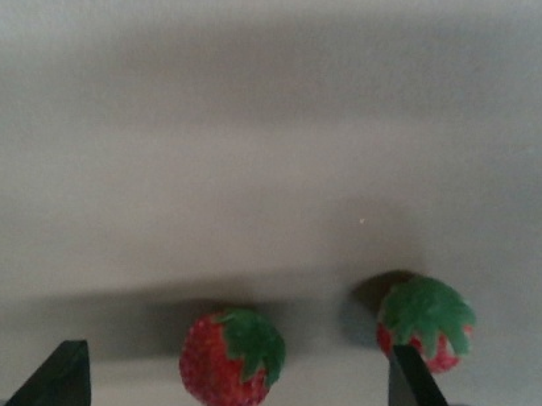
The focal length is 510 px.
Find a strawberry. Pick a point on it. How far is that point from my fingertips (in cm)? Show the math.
Where the fingertips would meet: at (244, 353), depth ≈ 16.4 cm
Strawberry: at (235, 349), depth ≈ 15.5 cm
Forward = object depth - fingertip depth = 15.5 - 16.4 = -0.9 cm
Right of the fingertips ≈ -0.2 cm
Down from the fingertips ≈ -0.4 cm
Straight-line distance = √(forward² + right² + down²) = √((-0.9)² + (-0.2)² + (-0.4)²) = 1.0 cm
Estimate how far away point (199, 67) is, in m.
0.150
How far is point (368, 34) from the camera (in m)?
0.153
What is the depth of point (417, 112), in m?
0.163
